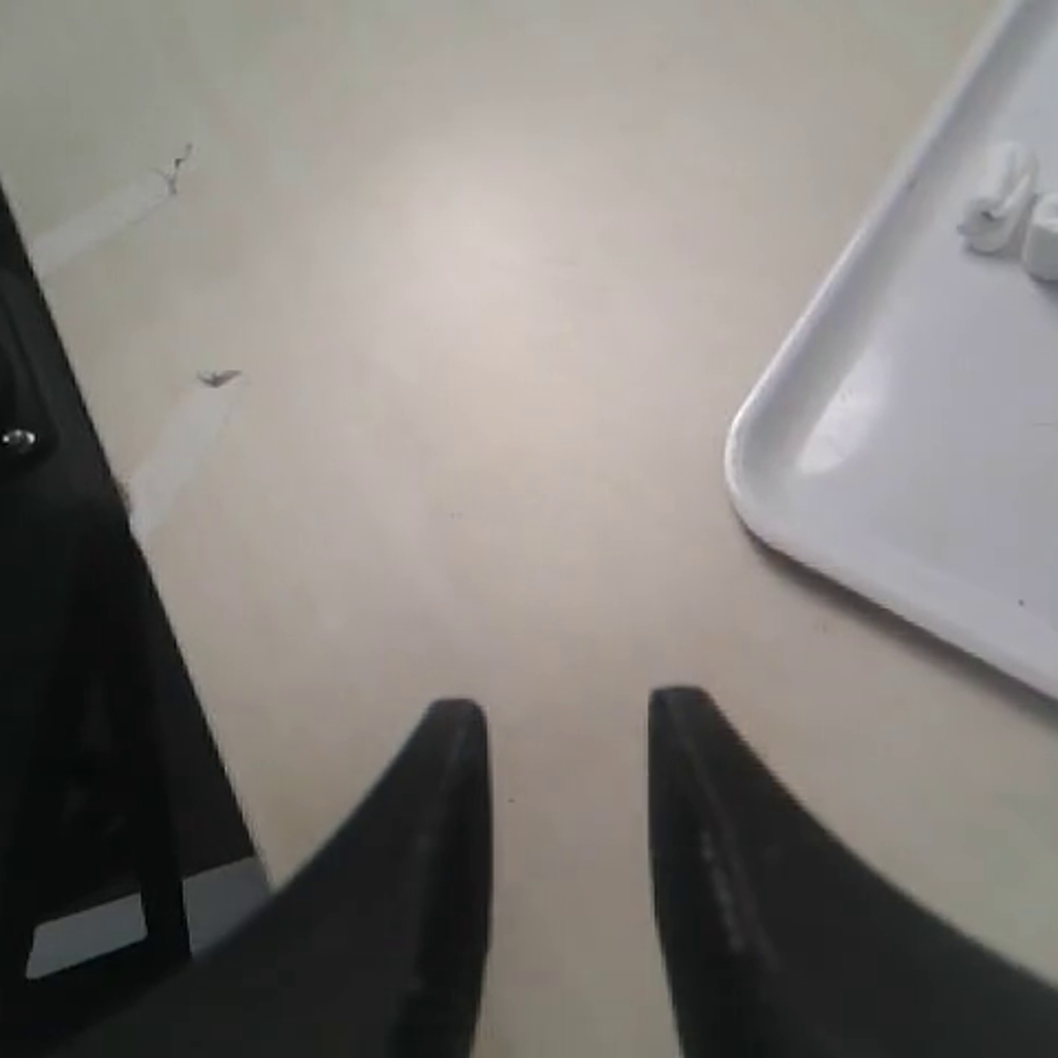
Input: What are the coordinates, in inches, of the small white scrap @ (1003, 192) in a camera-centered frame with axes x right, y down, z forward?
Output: (5.3, -3.4, 12.9)
